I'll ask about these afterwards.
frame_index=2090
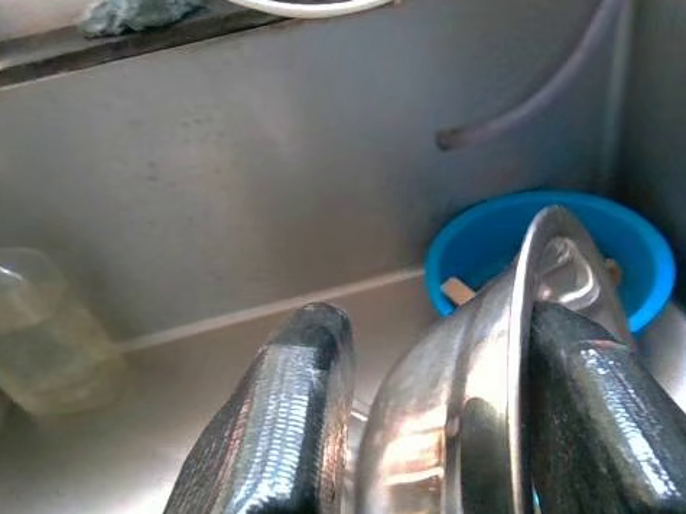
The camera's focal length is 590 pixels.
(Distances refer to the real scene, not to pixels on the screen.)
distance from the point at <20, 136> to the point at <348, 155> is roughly 20.4 centimetres
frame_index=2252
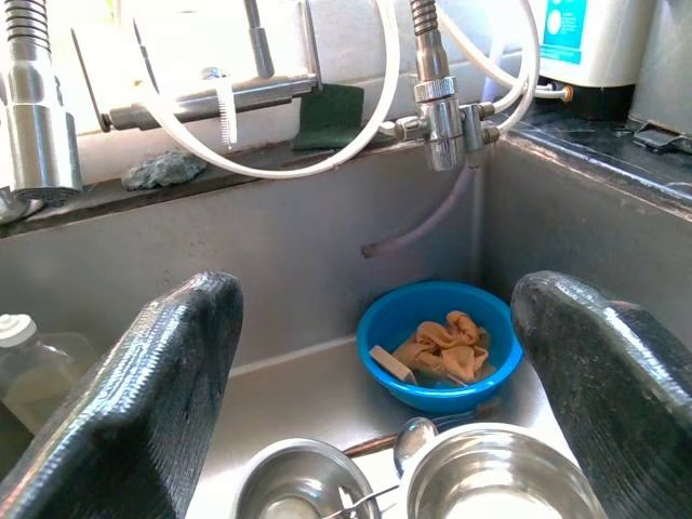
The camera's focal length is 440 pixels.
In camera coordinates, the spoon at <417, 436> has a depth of 38.2 centimetres.
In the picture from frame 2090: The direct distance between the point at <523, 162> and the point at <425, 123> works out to 8.6 centimetres.
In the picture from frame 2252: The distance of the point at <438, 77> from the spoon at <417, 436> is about 29.6 centimetres.
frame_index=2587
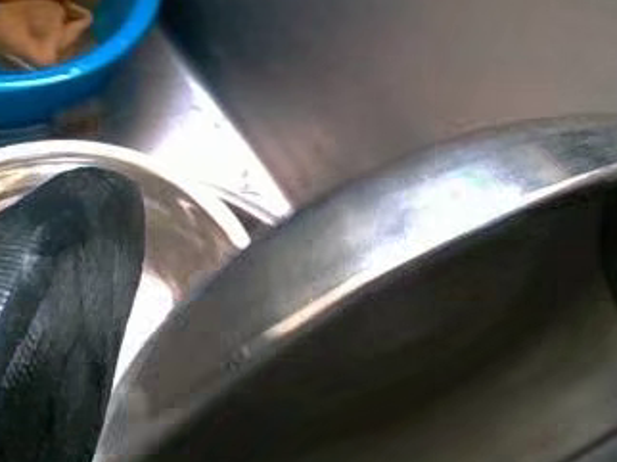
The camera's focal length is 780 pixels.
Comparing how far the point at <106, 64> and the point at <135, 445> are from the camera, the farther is the point at <106, 64>.
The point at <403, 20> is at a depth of 27.9 centimetres.
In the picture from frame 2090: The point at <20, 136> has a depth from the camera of 36.7 centimetres.
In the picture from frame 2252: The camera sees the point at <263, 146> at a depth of 42.8 centimetres.
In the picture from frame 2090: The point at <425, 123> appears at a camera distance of 40.1 centimetres.
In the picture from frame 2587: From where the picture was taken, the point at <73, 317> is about 7.6 centimetres away.
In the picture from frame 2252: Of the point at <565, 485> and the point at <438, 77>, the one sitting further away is the point at <565, 485>.
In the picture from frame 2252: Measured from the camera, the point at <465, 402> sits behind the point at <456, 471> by 5.0 centimetres.
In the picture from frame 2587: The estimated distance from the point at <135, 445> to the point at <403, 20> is 22.2 centimetres.
